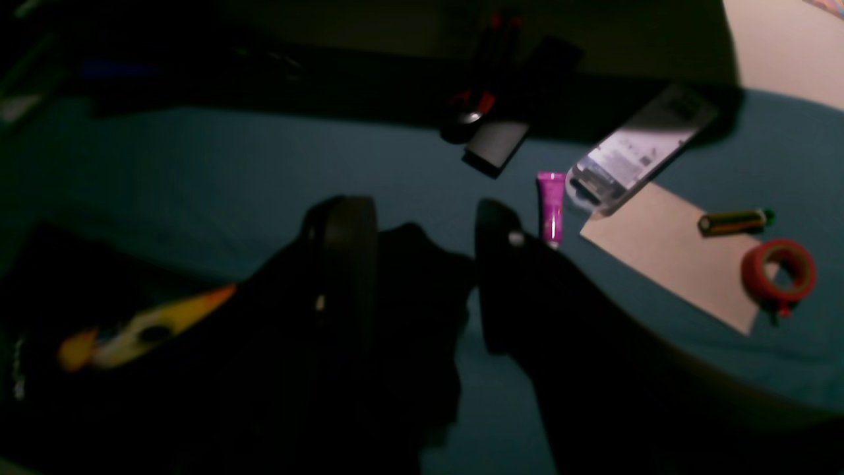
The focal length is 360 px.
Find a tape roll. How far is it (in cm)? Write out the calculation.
Pixel: (781, 251)
Opposite edges: (756, 297), (802, 246)
Size in the image = √((802 - 756)² + (297 - 246)²) = 69 px
Actual size ≈ 5.0 cm
Distance from the camera = focal length · actual size / size in the image = 360 · 5.0 / 69 = 26.1 cm
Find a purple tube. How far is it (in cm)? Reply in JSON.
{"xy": [552, 180], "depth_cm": 30.4}
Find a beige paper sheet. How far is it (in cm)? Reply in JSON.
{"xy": [649, 235], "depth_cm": 29.0}
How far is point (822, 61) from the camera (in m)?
0.32
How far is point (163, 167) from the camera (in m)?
0.34
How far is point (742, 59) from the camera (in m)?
0.33
